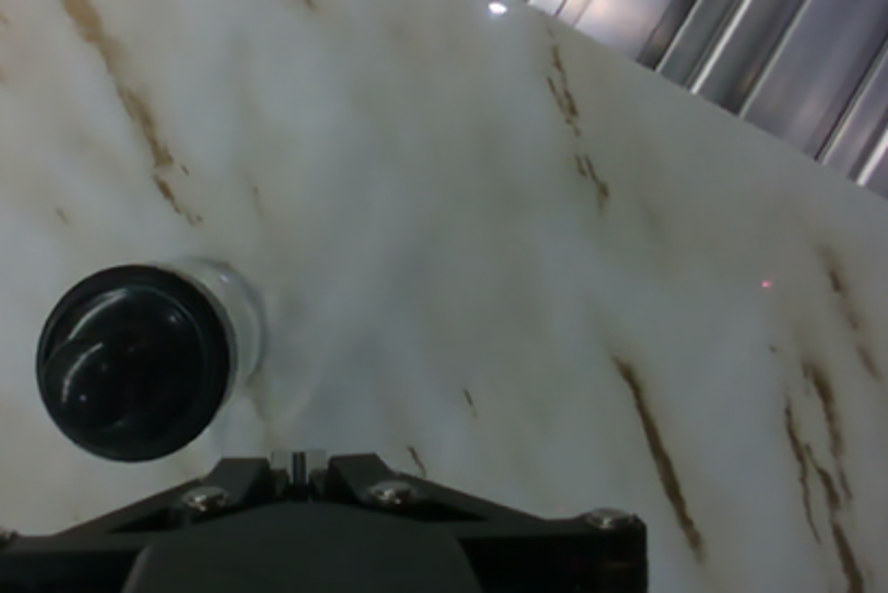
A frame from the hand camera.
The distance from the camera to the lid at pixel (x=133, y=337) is 30.1 centimetres.
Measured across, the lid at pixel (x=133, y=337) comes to 6.0 centimetres.
